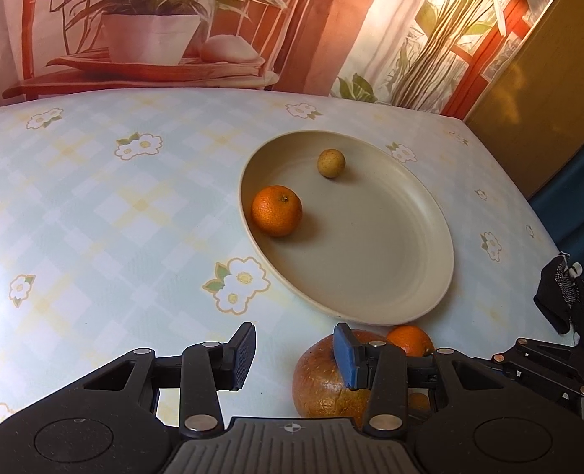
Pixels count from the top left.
how much further back is the beige plate at (x=383, y=275) compared to the tangerine at (x=411, y=340)
No need to be exact. Tell me briefly.
By about 6 cm.
need distance the worktop at (x=90, y=224) to the tangerine at (x=411, y=340)
No need to be exact. Tell me briefly.
It comes to 24 cm.
Depth-wise, which is further back, the surface at (x=172, y=58) or the surface at (x=138, y=262)? Tell me briefly.
That would be the surface at (x=172, y=58).
